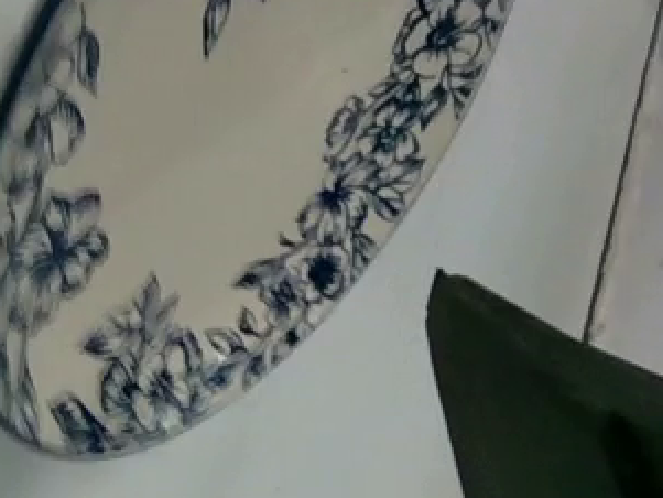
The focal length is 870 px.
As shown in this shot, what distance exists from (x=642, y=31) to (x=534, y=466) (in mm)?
507

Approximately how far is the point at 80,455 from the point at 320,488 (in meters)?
0.194

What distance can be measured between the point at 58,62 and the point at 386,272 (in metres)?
0.293

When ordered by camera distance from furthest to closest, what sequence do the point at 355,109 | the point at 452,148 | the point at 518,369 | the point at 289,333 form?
1. the point at 452,148
2. the point at 289,333
3. the point at 355,109
4. the point at 518,369

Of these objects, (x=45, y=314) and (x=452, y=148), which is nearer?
(x=45, y=314)

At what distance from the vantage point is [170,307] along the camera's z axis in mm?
242

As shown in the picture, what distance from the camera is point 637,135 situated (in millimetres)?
544

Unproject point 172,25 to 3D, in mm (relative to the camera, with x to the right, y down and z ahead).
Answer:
(-34, -48, 178)

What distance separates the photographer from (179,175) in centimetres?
21.9

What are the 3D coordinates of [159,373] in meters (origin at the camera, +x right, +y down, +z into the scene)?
(-0.050, 0.036, 0.247)

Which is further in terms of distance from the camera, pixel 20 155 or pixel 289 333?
pixel 289 333

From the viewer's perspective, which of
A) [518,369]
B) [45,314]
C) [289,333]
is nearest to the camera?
[518,369]

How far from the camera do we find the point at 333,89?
255 mm

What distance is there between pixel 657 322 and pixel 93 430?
0.406 meters

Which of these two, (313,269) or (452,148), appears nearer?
(313,269)

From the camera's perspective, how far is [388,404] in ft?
1.389

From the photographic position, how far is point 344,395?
16.09 inches

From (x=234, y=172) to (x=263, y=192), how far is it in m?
0.016

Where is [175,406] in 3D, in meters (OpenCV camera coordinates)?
(-0.047, 0.047, 0.257)

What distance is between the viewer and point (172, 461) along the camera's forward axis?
1.166 feet

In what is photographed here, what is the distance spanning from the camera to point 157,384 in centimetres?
24.7

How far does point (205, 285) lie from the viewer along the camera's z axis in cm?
25.2

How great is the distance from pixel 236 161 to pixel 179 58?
0.053 meters
